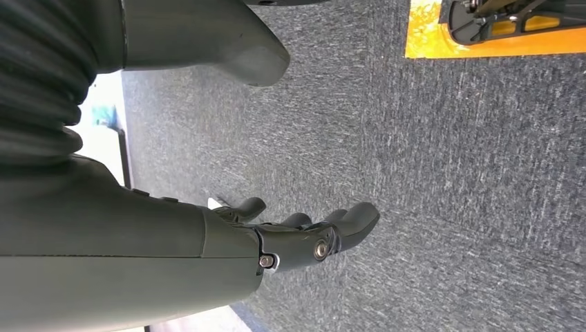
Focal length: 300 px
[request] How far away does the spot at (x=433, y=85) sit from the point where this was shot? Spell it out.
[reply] Forty-nine centimetres
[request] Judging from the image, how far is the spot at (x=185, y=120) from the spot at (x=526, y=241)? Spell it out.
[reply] One hundred twenty-seven centimetres
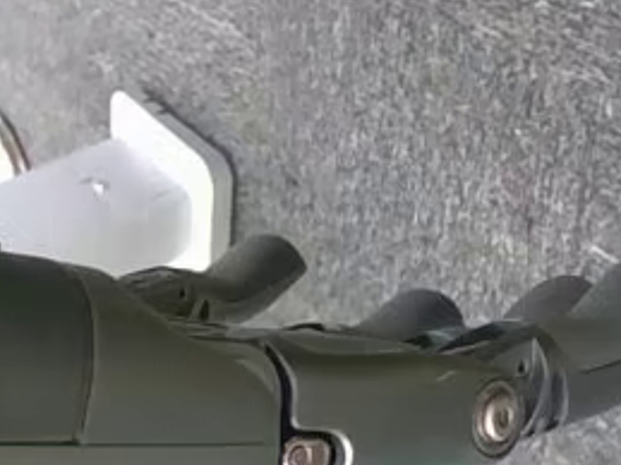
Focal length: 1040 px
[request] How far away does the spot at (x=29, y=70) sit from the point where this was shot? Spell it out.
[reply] One hundred fifty-two centimetres
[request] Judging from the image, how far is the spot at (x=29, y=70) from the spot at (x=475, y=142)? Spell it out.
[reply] Ninety-five centimetres
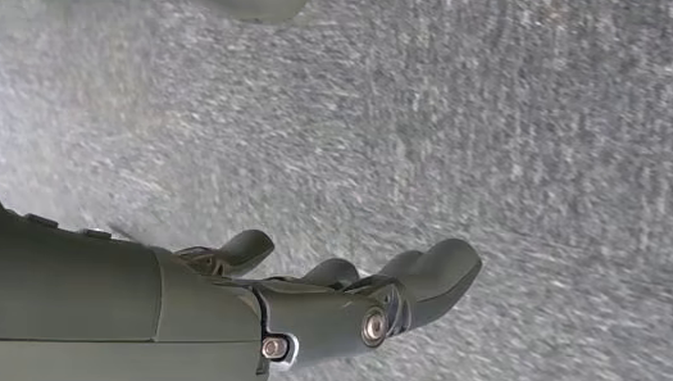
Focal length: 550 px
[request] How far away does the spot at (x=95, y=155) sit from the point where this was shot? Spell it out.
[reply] One hundred thirteen centimetres
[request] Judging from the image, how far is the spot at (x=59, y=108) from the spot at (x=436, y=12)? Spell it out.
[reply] Ninety-six centimetres
